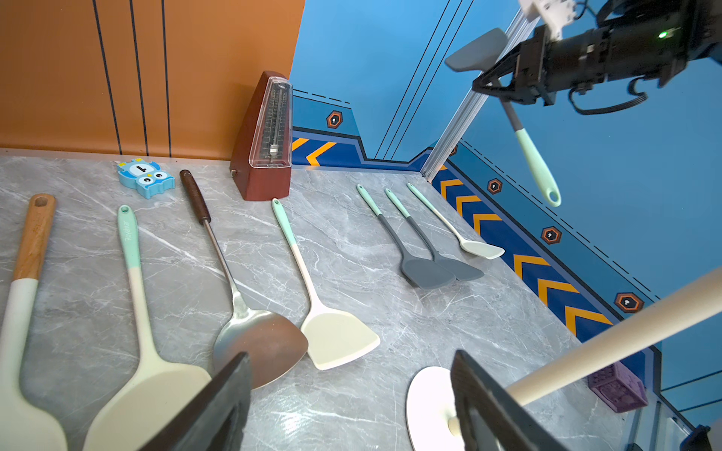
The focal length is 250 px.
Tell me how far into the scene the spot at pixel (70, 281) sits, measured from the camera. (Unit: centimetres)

27.9 centimetres

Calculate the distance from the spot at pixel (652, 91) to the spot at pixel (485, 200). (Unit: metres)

0.401 metres

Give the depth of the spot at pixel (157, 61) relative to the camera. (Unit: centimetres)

39.4 centimetres

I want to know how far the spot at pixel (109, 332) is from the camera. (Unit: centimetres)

26.4 centimetres

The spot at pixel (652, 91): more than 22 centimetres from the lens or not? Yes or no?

yes

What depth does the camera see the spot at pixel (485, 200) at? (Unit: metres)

0.820 metres

